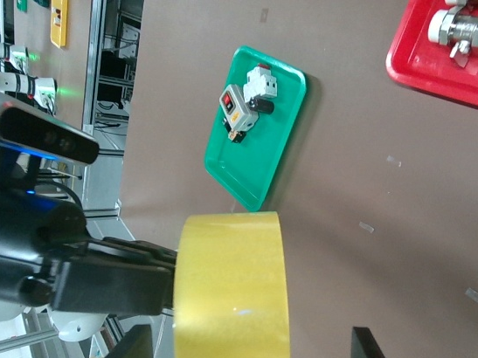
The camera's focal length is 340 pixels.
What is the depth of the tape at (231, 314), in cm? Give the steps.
True size ≈ 5.1 cm
Opposite edges: (173, 318), (289, 313)
Apparent size = √((289 - 173)² + (318 - 313)²) = 116 px
Depth = focal length · true size / apparent size = 340 · 5.1 / 116 = 14.9 cm
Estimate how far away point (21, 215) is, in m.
0.20
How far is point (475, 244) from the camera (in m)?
0.49
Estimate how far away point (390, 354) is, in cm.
59.5
